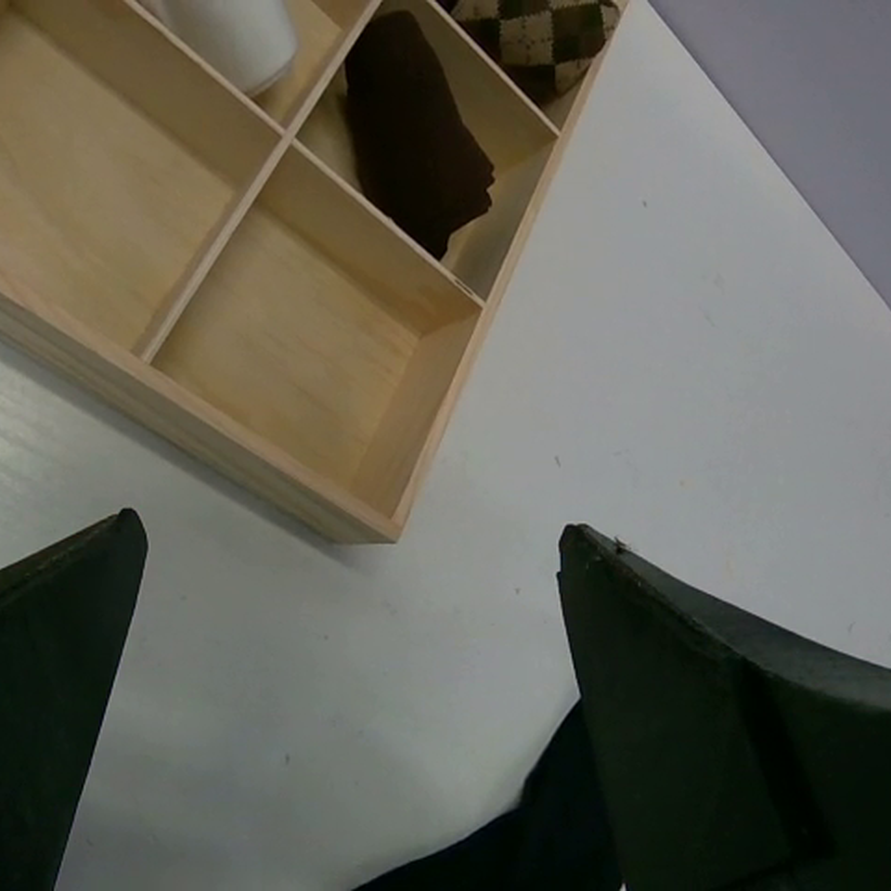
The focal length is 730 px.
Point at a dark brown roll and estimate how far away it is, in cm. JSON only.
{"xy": [418, 130], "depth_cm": 31.0}
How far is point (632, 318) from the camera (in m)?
0.445
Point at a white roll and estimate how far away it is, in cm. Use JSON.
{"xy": [232, 28], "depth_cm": 27.7}
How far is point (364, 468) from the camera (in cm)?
32.2
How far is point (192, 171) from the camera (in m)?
0.301
